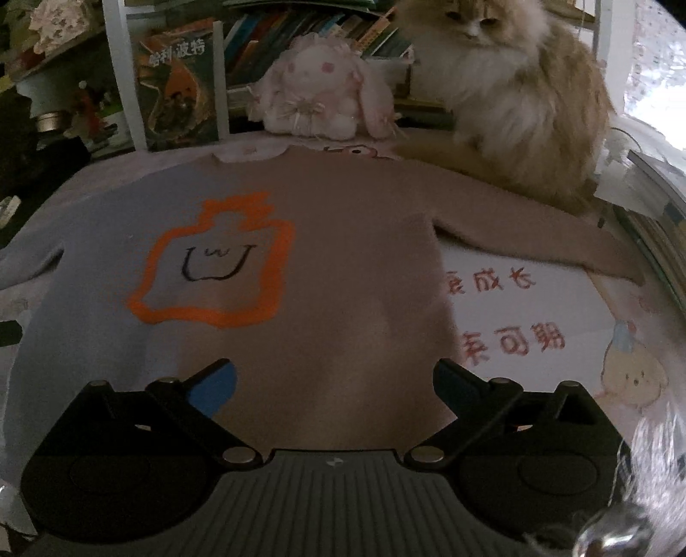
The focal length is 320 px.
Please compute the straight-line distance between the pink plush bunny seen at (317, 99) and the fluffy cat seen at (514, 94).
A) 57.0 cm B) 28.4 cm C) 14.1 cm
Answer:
B
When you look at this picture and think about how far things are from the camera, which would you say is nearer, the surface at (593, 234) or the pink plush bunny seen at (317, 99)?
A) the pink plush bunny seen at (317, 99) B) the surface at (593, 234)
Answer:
B
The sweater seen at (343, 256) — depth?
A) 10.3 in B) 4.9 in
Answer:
A
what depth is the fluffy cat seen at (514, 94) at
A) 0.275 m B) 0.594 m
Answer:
A
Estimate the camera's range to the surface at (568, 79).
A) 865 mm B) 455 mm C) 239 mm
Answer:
C
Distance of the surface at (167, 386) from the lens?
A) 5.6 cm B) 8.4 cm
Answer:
B
